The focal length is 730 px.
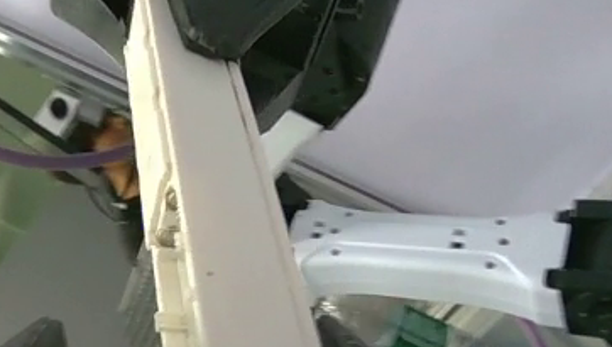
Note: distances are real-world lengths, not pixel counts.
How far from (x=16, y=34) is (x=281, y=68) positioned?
675mm

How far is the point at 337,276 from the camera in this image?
524 millimetres

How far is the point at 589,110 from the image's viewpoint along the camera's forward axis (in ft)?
2.561

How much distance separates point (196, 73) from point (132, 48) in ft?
0.143

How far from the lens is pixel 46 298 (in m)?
2.456

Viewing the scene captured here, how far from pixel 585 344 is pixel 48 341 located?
26.07 inches

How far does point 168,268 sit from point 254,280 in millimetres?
20

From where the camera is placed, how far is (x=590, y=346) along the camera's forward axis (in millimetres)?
692

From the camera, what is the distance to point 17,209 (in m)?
3.347

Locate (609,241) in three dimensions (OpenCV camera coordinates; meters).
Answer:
(0.182, 0.043, 0.478)

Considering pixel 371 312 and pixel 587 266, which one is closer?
pixel 587 266

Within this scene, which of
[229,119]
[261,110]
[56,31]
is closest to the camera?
[229,119]

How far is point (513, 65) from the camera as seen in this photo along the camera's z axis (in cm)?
76.5

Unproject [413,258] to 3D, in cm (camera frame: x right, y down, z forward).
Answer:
(7.1, 5.8, 51.0)

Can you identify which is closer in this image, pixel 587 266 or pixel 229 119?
pixel 229 119

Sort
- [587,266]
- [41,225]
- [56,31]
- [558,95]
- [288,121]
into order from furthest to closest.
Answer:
[41,225] > [56,31] > [558,95] > [587,266] > [288,121]

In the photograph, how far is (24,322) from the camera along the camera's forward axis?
2.363m

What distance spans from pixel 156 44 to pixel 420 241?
36.1 cm

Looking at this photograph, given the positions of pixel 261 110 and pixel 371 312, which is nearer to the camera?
pixel 261 110

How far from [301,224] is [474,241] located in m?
0.124

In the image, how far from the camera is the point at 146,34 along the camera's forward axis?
0.637 feet

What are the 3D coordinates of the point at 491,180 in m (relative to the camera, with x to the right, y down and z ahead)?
(0.199, 0.010, 0.851)

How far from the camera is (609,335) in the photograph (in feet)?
1.590
